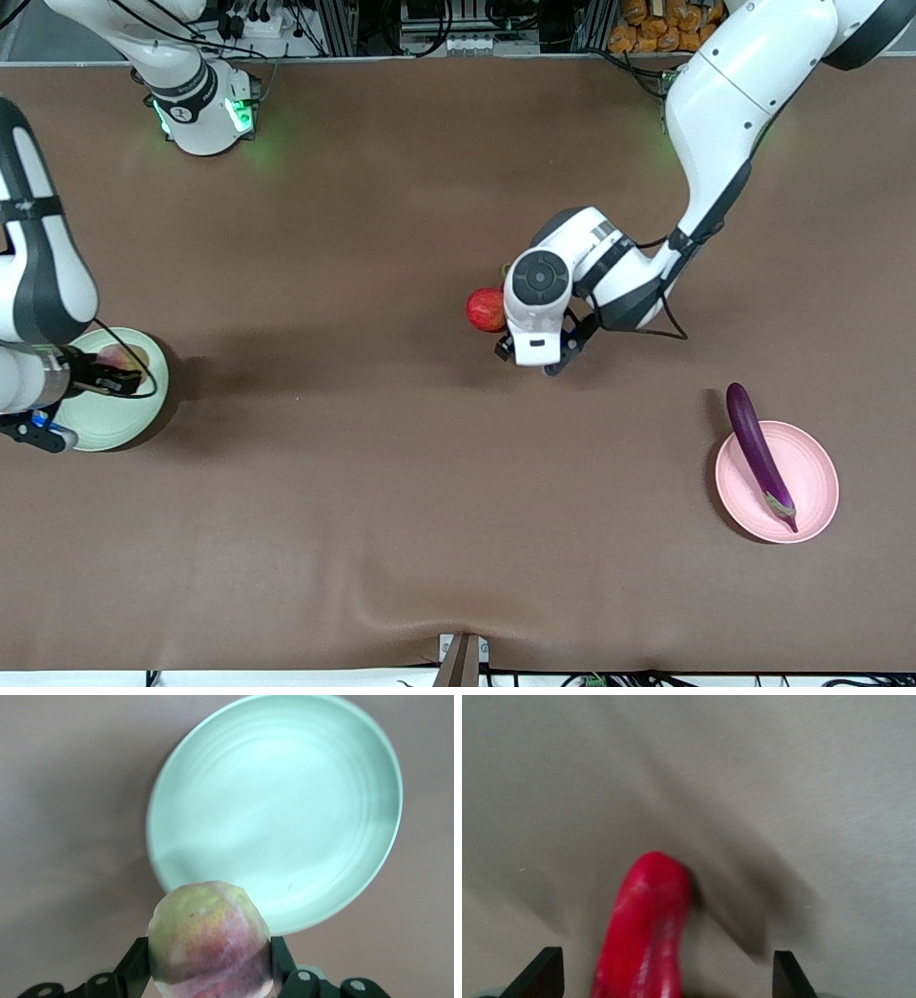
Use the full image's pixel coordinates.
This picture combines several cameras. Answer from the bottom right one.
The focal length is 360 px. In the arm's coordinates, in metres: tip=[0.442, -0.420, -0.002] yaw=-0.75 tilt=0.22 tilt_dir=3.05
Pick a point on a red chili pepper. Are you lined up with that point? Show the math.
Red chili pepper: at (641, 965)
Where the gripper would land: (668, 971)
Offset right in the image ≈ -0.003 m
Offset up in the image ≈ 0.021 m
Image right, in the arm's axes = (cos(yaw), sin(yaw)) = (cos(-0.75), sin(-0.75)) = (0.732, -0.682)
Image up, in the arm's axes = (-sin(yaw), cos(yaw)) = (0.682, 0.732)
Move = offset right · image right + offset up · image up = -0.003 · (0.732, -0.682) + 0.021 · (0.682, 0.732) = (0.012, 0.017) m
Target = tip + move = (0.442, -0.420) + (0.012, 0.017) = (0.454, -0.403) m
Distance to move = √(0.012² + 0.017²) = 0.021 m
Lined up (within 0.02 m)? 0.021 ≥ 0.02, so no
